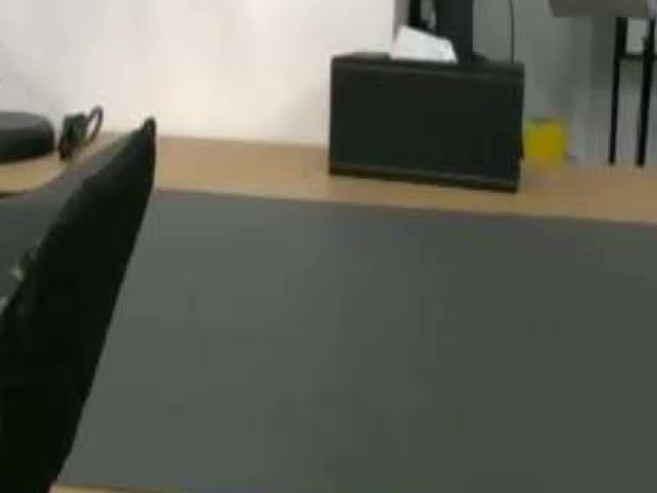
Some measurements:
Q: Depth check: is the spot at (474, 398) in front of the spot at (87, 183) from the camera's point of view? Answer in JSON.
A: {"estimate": false}
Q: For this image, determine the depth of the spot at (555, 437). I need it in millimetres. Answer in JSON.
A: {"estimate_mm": 302}
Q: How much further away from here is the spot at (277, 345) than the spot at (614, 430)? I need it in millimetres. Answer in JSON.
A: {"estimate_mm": 73}
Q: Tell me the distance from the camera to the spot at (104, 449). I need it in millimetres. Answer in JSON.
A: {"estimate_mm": 299}
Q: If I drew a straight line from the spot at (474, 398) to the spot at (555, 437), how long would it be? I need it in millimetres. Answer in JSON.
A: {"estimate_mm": 40}
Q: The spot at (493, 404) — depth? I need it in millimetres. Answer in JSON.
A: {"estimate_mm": 325}
